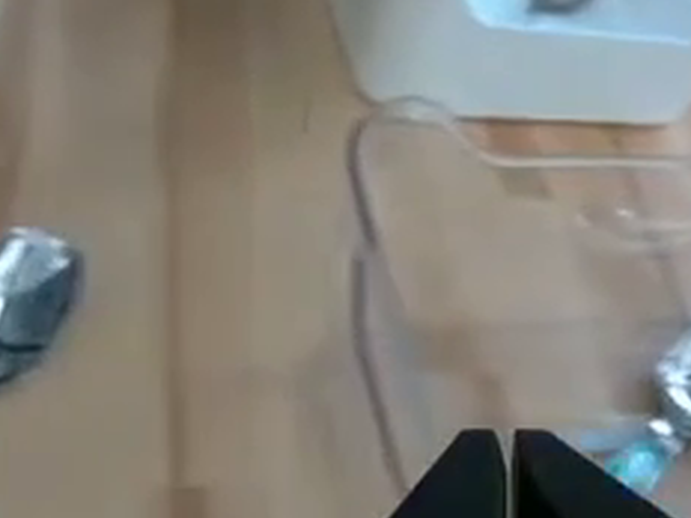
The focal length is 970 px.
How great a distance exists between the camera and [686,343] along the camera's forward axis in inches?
14.46

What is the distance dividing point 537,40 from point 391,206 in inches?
3.80

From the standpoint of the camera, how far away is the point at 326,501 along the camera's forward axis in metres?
0.311

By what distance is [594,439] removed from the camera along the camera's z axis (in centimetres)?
35.0

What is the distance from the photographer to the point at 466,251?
398 mm

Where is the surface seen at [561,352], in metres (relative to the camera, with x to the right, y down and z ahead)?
(0.085, 0.037, 0.374)

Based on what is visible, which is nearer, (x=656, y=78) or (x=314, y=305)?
(x=314, y=305)

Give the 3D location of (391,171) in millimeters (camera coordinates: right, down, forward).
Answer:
(21, -37, 420)

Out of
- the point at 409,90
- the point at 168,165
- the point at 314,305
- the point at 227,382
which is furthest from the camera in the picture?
the point at 409,90

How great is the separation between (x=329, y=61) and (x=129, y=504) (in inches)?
9.44

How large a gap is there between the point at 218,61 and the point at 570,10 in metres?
0.203

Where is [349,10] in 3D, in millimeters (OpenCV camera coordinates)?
(3, -112, 448)

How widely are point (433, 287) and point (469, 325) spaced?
0.022 metres

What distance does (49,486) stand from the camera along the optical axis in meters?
0.294

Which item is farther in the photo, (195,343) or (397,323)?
(397,323)

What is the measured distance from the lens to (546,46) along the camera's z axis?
0.421 m

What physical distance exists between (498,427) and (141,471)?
125mm

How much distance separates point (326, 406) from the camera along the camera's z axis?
33.5 cm

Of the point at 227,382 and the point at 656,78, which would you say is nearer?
the point at 227,382

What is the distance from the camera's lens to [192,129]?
408 mm

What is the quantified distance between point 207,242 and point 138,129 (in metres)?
0.063

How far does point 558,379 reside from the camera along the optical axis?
1.197ft

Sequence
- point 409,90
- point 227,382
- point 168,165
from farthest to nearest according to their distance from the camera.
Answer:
point 409,90 > point 168,165 > point 227,382
